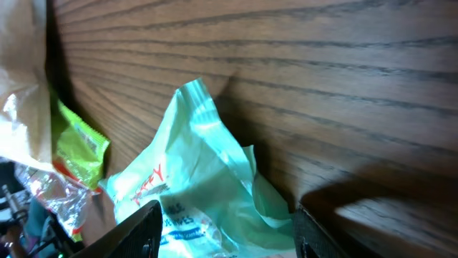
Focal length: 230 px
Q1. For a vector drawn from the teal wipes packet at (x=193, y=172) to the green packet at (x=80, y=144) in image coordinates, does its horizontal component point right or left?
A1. Left

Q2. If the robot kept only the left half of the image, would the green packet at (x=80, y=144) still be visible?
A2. Yes

